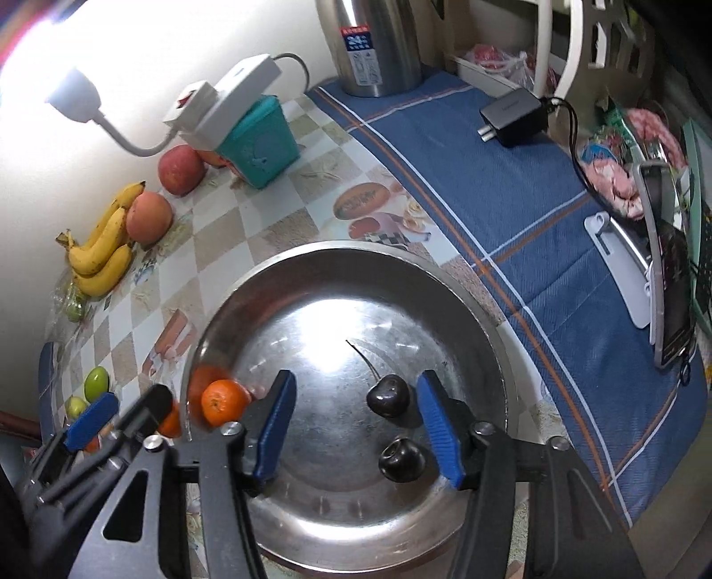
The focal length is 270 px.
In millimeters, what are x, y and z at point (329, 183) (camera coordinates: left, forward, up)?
(25, 251, 122)

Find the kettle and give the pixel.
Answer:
[374, 45]

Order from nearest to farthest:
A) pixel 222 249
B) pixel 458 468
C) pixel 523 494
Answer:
1. pixel 458 468
2. pixel 523 494
3. pixel 222 249

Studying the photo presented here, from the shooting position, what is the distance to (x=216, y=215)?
0.278 m

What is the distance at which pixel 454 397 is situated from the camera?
0.158 metres

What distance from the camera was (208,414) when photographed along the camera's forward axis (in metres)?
0.166

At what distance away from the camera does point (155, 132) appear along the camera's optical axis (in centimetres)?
27.5

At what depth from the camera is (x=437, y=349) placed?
0.176 metres

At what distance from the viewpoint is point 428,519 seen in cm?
13.1

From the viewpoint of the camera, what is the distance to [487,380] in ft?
0.467

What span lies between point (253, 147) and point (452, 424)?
0.279m

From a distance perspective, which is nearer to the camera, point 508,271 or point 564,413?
point 564,413

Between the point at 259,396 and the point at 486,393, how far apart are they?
16.3cm

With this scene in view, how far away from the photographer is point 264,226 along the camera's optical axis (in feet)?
0.822

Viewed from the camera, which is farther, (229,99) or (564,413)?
(229,99)

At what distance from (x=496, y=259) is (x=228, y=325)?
0.702ft

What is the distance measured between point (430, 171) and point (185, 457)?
270mm

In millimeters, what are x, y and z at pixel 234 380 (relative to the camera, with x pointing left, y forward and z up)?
(98, 202, -60)
